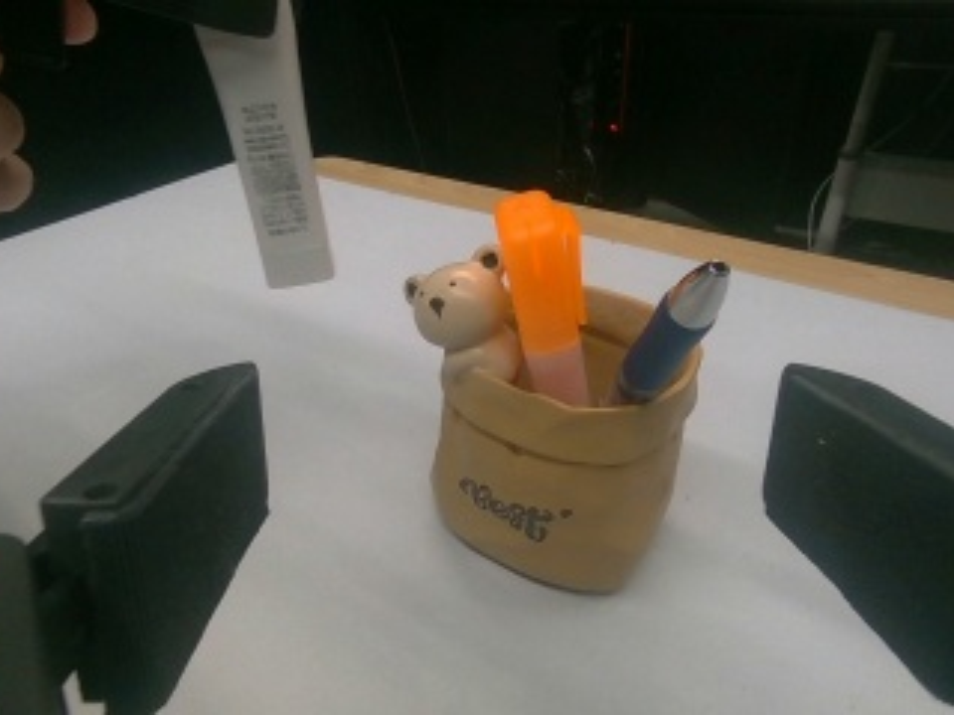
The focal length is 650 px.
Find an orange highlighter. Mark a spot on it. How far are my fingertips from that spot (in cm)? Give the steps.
Where the fingertips would meet: at (496, 395), depth ≈ 11.2 cm
Orange highlighter: at (547, 293), depth ≈ 16.6 cm
Forward = object depth - fingertip depth = 16.6 - 11.2 = 5.4 cm
Right of the fingertips ≈ 1.7 cm
Down from the fingertips ≈ -2.3 cm
Straight-line distance = √(forward² + right² + down²) = √(5.4² + 1.7² + (-2.3)²) = 6.1 cm
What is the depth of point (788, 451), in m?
0.08
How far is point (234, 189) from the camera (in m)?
0.57
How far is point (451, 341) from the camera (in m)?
0.18
